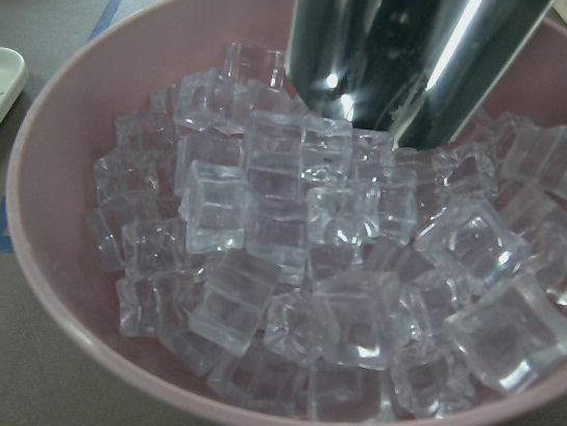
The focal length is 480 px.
Give a pixel on any ice, and its distance along the optical axis in meters.
293,274, 0.159 meters
